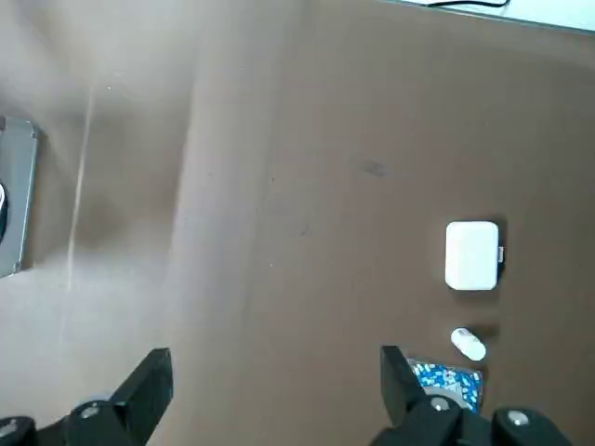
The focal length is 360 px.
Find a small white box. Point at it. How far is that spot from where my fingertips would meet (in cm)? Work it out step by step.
Where the fingertips would meet: pixel (279, 350), depth ≈ 15.6 cm
Small white box: pixel (471, 241), depth ≈ 55.6 cm
Ahead = object depth − fingertip depth = 55.6 − 15.6 = 40.0 cm
Right of the fingertips ≈ 27.7 cm
Down from the fingertips ≈ -2.9 cm
Total distance = √(ahead² + right² + down²) = √(40.0² + 27.7² + (-2.9)²) = 48.7 cm
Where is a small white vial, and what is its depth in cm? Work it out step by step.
Location: (466, 341)
Edges: (454, 330), (482, 358)
Span in the image = √((482 − 454)² + (358 − 330)²) = 40 px
True span ≈ 6.0 cm
Distance from the camera = focal length × true span / span in the image = 360 × 6.0 / 40 = 54.0 cm
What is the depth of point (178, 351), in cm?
60.7
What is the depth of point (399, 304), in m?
0.600
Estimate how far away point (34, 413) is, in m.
0.616
